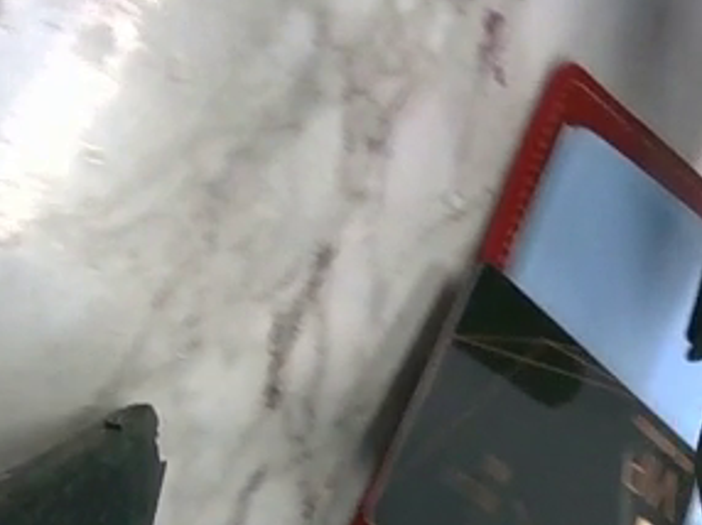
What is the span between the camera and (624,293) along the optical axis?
0.20 m

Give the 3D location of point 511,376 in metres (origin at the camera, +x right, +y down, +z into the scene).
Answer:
(0.031, 0.022, 0.181)

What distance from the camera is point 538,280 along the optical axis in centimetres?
19.1

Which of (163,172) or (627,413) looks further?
(627,413)

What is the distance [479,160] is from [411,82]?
0.073ft

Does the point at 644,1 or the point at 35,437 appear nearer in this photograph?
the point at 35,437

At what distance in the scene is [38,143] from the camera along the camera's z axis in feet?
0.49

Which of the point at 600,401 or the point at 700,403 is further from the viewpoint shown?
the point at 700,403

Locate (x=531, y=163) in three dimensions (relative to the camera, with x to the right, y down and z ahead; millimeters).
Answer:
(37, -20, 195)

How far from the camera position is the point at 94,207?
15.3 cm

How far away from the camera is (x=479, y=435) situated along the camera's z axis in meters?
0.17

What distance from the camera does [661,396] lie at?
0.689ft

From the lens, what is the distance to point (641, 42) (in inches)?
8.54

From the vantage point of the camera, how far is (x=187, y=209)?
0.529ft

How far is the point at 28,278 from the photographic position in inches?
5.85

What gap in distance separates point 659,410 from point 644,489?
0.062 ft

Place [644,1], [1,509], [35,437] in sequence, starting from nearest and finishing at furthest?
[1,509] → [35,437] → [644,1]

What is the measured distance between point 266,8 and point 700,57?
0.12 metres

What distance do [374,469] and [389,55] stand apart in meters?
0.08

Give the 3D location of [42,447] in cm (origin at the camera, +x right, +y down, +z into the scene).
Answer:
(-4.6, 2.8, 15.1)

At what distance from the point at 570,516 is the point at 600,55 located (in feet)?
0.33

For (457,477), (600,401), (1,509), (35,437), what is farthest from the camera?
(600,401)
